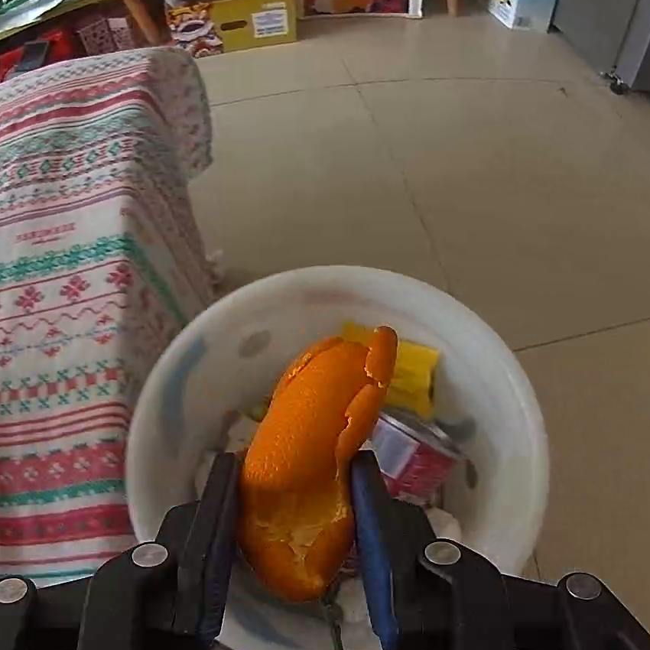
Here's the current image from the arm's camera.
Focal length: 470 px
**Question:** Which one's further back, the orange peel or the box seen at (231, 10)?
a) the box b) the orange peel
**Answer:** a

**Question:** Find the true width of the orange peel.
a) 25 mm b) 45 mm c) 81 mm d) 14 mm
**Answer:** a

